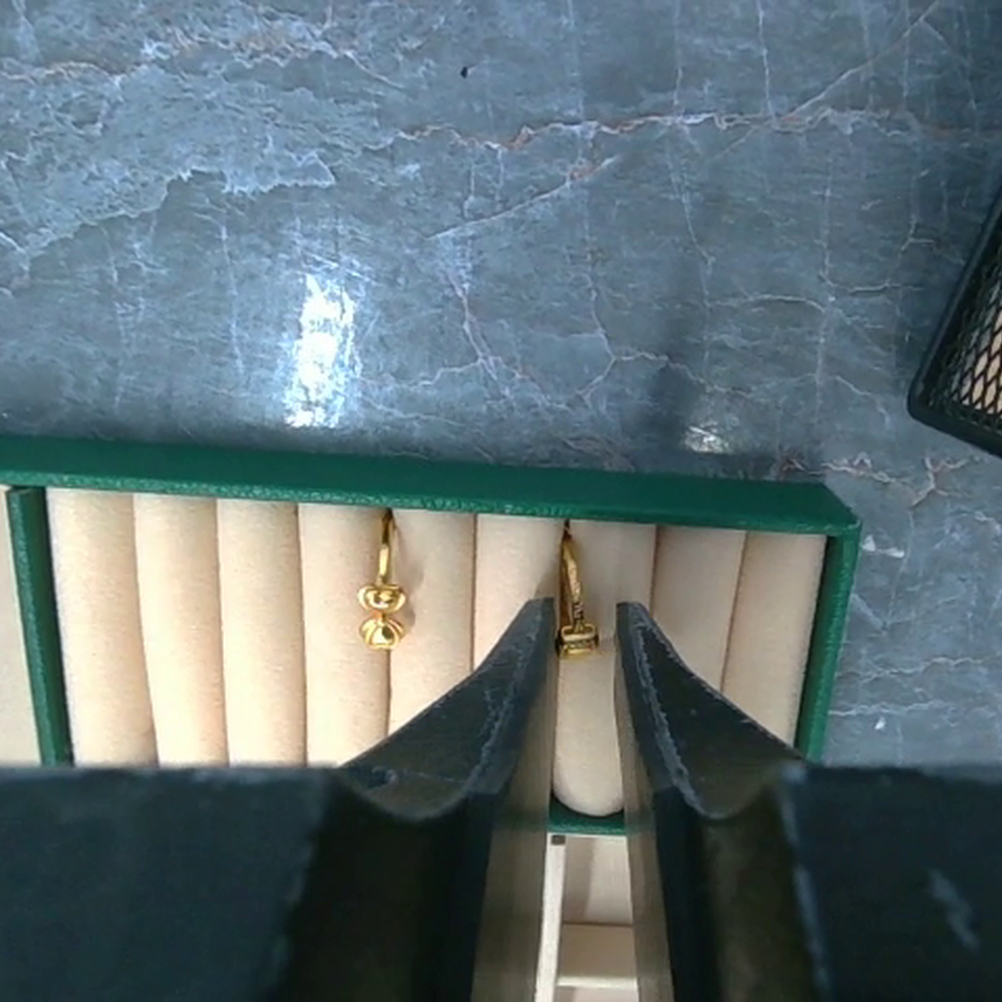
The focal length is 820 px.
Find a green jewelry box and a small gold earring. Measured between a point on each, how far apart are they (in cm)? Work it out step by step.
Green jewelry box: at (36, 464), depth ≈ 14.5 cm
Small gold earring: at (383, 600), depth ≈ 14.7 cm
Offset in the image plane ≈ 6.6 cm
Depth offset = 14.7 - 14.5 = 0.2 cm
Straight-line distance = sqrt(offset in the image plane^2 + depth offset^2) = sqrt(6.6^2 + 0.2^2) = 6.6 cm
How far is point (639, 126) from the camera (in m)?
0.14
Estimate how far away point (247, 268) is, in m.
0.15
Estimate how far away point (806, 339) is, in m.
0.16
